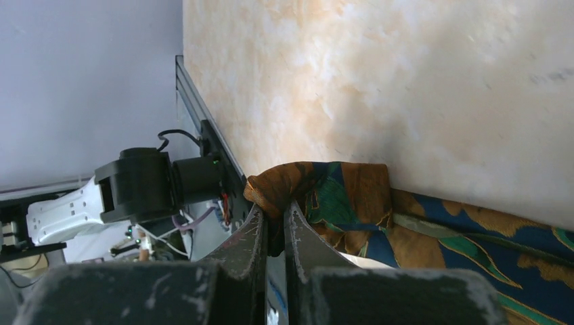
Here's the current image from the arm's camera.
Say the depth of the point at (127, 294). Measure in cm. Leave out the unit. 3.1
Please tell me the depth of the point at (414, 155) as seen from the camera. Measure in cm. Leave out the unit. 14.5
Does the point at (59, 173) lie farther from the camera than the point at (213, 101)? Yes
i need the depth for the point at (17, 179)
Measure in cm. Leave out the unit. 58.6
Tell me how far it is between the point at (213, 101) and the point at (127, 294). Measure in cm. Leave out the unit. 41.7
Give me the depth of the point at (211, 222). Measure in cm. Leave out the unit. 55.0
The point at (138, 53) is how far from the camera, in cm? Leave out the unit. 54.8
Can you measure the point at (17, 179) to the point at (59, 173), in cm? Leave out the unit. 6.7
